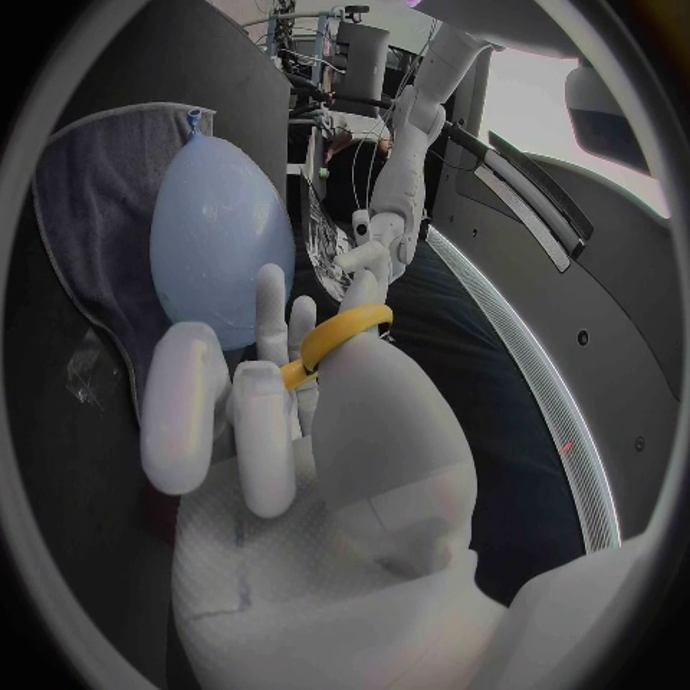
Please tell me the depth of pixel x=502, y=309 as seen from the camera.
Answer: about 131.5 cm
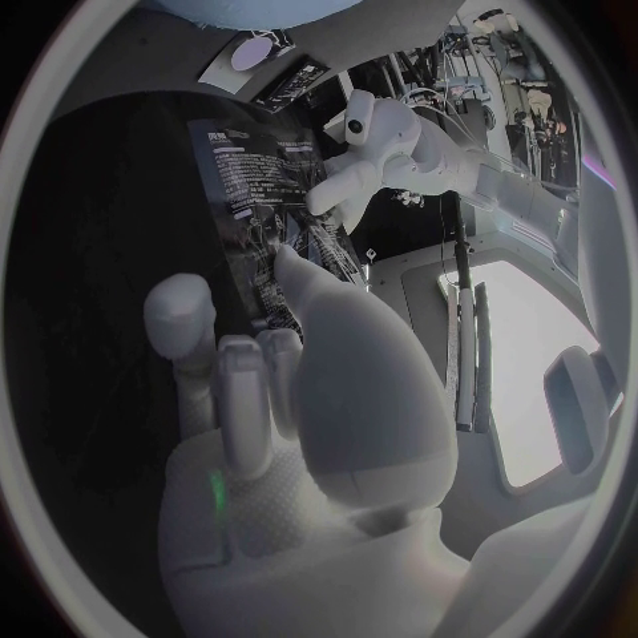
Please tell me the depth of pixel x=394, y=270 as seen from the camera.
Answer: about 255.8 cm
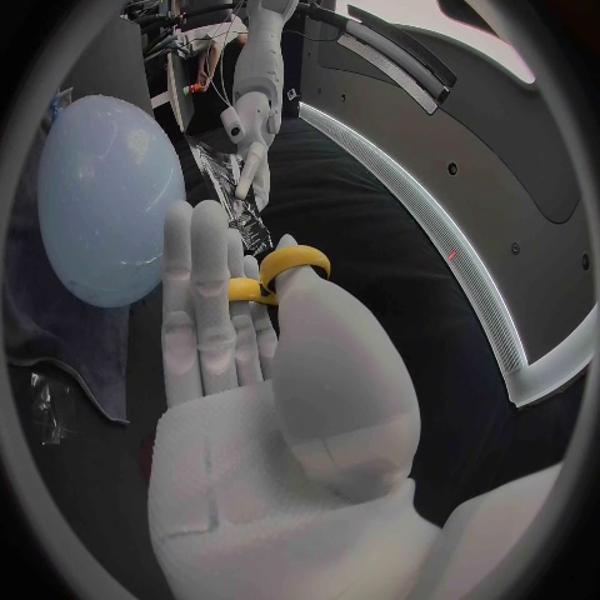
Please tell me the depth of pixel x=271, y=215 as seen from the camera.
Answer: about 99.1 cm
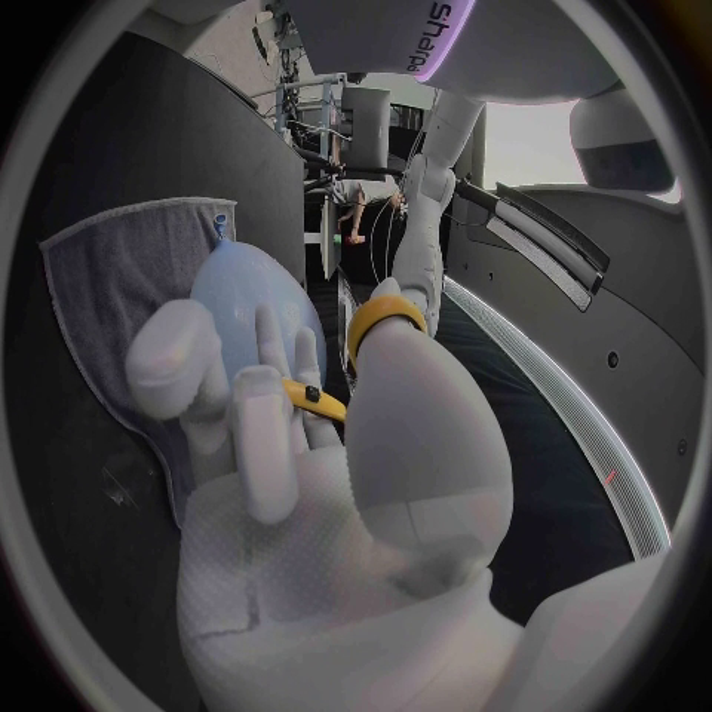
Please tell me the depth of pixel x=516, y=349 as seen from the camera.
Answer: about 140.7 cm
